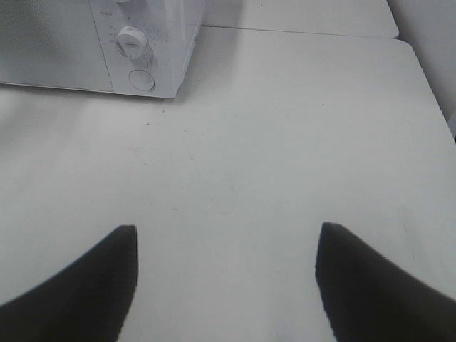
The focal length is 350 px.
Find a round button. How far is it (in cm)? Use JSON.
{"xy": [141, 80], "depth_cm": 50.8}
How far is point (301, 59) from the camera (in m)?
0.634
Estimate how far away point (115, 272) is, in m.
0.096
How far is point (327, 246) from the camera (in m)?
0.111
